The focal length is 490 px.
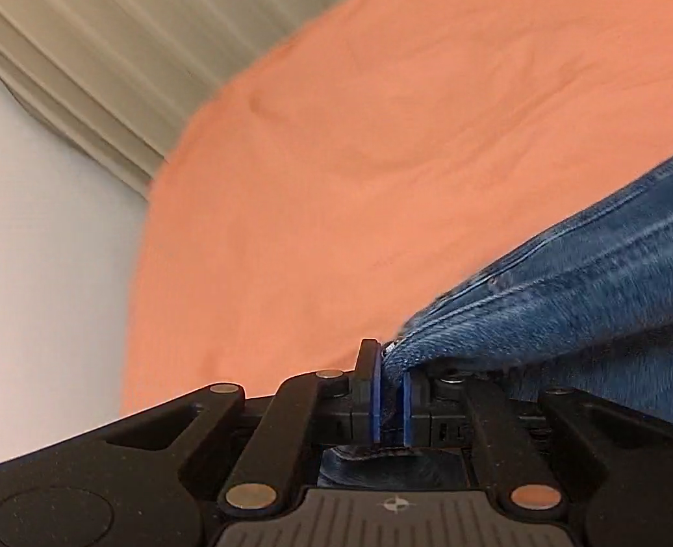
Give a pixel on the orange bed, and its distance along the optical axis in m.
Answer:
(458, 65), 0.430 m

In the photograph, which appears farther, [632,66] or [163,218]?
[163,218]

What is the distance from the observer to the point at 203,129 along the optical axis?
2.472 feet

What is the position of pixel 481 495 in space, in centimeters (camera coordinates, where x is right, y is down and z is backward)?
(2.0, 3.2, -6.3)

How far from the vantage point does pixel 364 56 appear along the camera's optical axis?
559 mm

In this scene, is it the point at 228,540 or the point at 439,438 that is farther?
the point at 439,438

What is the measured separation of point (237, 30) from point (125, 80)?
336 mm

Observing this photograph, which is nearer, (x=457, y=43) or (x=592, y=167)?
(x=592, y=167)

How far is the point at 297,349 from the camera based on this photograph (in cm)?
38.1

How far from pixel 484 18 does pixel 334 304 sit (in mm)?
331

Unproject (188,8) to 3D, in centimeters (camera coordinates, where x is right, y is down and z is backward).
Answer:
(-40.2, -66.9, -108.4)

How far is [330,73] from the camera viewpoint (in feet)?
1.94

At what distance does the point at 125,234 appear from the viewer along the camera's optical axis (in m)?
1.29

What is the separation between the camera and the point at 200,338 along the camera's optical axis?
1.512 ft

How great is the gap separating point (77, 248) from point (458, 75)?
3.527ft

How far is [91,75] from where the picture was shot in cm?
112.2

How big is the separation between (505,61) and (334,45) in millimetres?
314

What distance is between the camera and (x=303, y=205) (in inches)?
18.47
